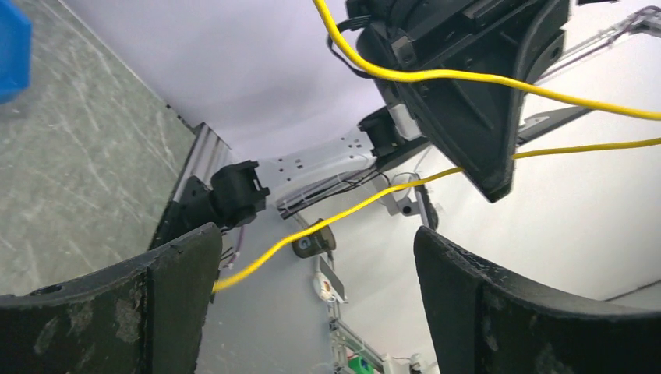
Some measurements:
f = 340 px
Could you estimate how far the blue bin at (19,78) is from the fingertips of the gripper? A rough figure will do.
About 39 cm.

